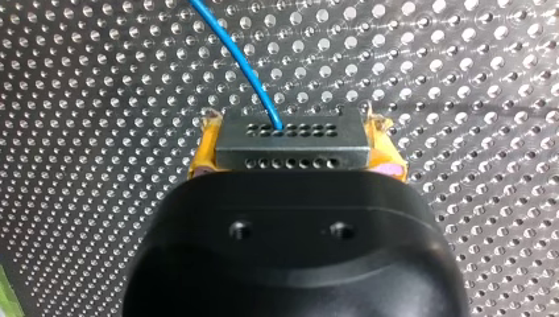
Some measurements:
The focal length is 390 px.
Please compare the surface at (470, 53) and the surface at (95, 259) and say which is nearer to the camera.
A: the surface at (95, 259)
B: the surface at (470, 53)
Answer: B: the surface at (470, 53)
Need to know the nearer one: the surface at (529, 28) or the surface at (319, 110).
A: the surface at (319, 110)
B: the surface at (529, 28)
Answer: B: the surface at (529, 28)
41 centimeters: is the surface at (266, 21) farther than that from the camera?
A: Yes
B: No
Answer: B: No
Say which is more distant from the camera: the surface at (189, 141) or the surface at (331, 24).
A: the surface at (189, 141)
B: the surface at (331, 24)
Answer: A: the surface at (189, 141)
Let me check the distance from the surface at (470, 53) to the surface at (95, 259).
A: 74 centimeters
B: 189 centimeters
C: 46 centimeters
D: 118 centimeters
Answer: C: 46 centimeters
